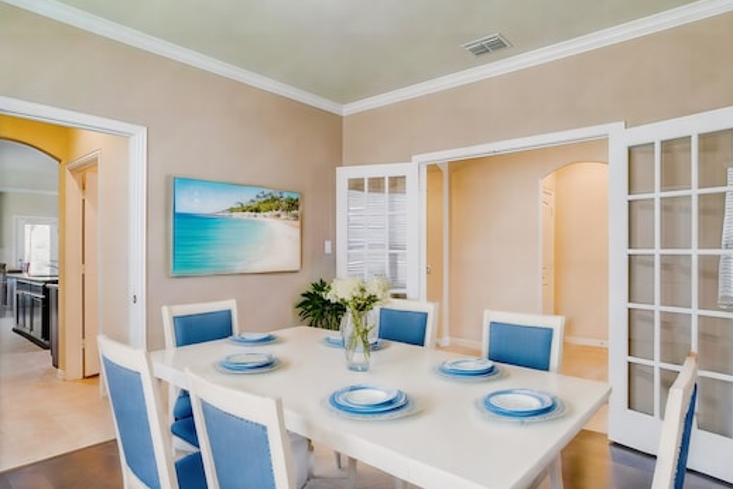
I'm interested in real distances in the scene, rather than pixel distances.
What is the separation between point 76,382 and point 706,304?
4923mm

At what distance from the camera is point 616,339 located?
291cm

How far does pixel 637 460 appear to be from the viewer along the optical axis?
106 inches

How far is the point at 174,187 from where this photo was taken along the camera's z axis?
10.5 feet

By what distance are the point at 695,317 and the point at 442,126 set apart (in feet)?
7.46

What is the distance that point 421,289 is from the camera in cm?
401

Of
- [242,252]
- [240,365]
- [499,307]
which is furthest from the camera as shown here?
[499,307]

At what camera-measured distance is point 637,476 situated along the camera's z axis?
249 cm

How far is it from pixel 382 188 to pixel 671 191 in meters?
2.24

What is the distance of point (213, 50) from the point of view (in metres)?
3.25

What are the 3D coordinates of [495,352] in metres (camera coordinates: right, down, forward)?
(0.63, 0.53, 2.20)

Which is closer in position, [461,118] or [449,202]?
[461,118]

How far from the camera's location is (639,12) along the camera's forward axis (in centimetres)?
282

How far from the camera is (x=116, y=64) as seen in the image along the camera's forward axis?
2.90 m

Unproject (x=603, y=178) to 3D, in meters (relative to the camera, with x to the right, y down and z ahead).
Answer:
(3.11, -0.86, 6.00)

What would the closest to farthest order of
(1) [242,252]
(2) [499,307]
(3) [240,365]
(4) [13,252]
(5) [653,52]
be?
(3) [240,365], (5) [653,52], (1) [242,252], (2) [499,307], (4) [13,252]

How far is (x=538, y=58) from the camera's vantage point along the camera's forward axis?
3.34 meters

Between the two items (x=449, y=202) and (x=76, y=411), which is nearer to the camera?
(x=76, y=411)

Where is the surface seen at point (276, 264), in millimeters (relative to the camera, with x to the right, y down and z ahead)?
(-799, 182, 3869)

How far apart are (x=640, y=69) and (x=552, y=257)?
11.3ft

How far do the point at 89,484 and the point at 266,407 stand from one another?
2088 mm

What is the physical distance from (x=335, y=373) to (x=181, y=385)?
61 centimetres

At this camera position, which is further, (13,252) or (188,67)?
(13,252)
